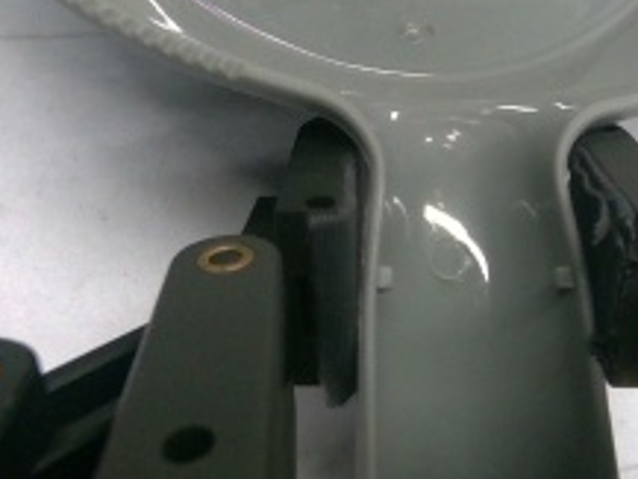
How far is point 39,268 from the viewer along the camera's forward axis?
111 mm

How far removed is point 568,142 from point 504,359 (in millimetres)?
34

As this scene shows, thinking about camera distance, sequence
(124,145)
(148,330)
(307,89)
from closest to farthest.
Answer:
(148,330)
(307,89)
(124,145)

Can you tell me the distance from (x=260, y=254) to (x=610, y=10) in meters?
0.094

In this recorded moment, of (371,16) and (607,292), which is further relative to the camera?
(371,16)

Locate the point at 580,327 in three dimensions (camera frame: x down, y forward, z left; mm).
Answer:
(13, 87, -37)

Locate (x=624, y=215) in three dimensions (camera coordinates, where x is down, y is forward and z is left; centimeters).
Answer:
(-0.3, 7.8, -3.9)

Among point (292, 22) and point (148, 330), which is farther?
point (292, 22)

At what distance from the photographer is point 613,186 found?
3.20 inches

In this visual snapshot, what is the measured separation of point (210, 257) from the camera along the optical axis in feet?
0.268

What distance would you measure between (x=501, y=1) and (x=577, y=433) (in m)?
0.086

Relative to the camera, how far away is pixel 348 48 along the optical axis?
12.1cm

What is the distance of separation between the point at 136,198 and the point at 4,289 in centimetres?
2.4

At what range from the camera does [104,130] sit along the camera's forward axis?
11.8cm

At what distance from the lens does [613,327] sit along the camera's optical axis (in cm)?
8.2

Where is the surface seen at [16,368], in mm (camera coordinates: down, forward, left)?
(12, 66, 28)

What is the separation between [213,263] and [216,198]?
0.037 metres

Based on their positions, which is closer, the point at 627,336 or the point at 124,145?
the point at 627,336

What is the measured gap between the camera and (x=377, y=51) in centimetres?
12.0

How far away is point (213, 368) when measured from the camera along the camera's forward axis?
0.211ft

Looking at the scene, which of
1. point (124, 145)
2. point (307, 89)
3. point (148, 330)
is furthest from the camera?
point (124, 145)

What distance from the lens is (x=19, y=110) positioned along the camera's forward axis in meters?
0.119
